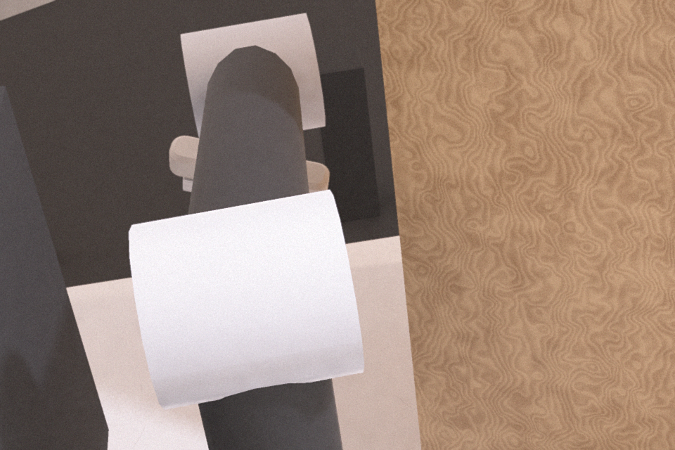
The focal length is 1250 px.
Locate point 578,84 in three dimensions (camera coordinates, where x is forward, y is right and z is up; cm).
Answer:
(80.5, 15.6, 9.1)

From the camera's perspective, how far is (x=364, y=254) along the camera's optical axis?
1.450 metres

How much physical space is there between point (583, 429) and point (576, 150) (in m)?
0.259

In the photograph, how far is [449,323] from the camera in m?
0.976

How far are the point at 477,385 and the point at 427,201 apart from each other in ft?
0.582

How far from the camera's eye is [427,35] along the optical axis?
2.728ft

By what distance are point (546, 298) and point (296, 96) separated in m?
0.266

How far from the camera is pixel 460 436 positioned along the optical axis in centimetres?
104.5

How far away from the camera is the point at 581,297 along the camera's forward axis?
0.905 metres

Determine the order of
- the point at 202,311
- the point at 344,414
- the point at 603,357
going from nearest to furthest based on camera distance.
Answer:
the point at 202,311 < the point at 603,357 < the point at 344,414

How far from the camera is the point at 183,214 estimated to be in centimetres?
324.1

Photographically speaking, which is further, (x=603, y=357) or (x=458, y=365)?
(x=458, y=365)

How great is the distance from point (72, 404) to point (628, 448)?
430mm

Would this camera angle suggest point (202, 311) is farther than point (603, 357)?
No

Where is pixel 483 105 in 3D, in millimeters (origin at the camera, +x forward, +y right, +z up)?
(845, 99, 81)

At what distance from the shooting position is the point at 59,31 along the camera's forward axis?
4.235 metres

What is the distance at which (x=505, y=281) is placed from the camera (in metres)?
0.926

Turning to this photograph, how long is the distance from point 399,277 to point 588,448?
17.79 inches

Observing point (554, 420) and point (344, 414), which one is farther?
point (344, 414)

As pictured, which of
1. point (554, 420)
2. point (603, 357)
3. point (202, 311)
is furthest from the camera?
point (554, 420)

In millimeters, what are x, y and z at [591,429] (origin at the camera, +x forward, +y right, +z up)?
(977, 199, -161)

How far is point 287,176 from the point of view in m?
0.796
